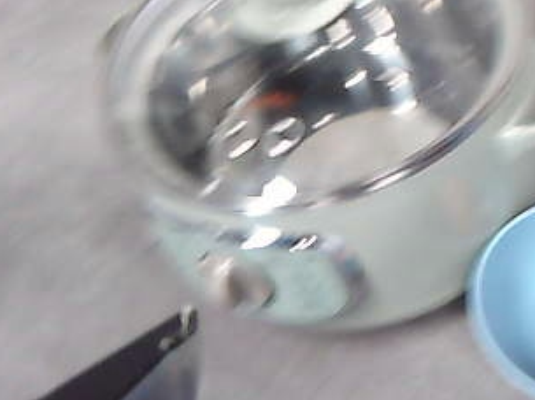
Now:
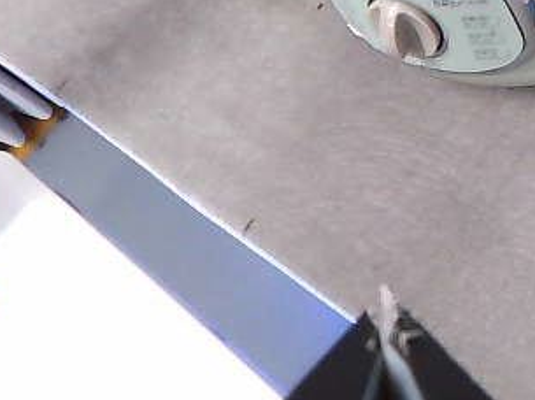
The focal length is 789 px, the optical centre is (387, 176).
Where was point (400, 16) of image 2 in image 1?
[233, 270]
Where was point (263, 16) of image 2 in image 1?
[95, 255]
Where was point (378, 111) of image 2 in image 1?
[208, 353]
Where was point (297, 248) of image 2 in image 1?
out of view
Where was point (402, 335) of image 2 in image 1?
on the gripper
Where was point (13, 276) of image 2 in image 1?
out of view
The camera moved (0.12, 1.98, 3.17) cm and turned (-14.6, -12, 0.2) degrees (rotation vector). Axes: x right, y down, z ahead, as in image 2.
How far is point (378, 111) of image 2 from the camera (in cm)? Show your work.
Match in image 1: (208, 353)
Lens distortion: small
Without the rotation = (208, 353) rotated by (14.6, 12, -0.2) degrees = (379, 147)
Parallax in y = 147 - 111 = 36 px
Pixels from centre = 147 - 176 = -29 px
Depth = (focal length * move down - pixels from centre * move ahead) / parallax = (789 * 1.98 - (-29) * 3.17) / 36 = (1562.22 - (-91.93)) / 36 = 1654.15 / 36 = 45.9 cm
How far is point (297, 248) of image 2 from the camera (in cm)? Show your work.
Match in image 1: out of view, so can't triangulate
Depth by eye ~ 44.5 cm
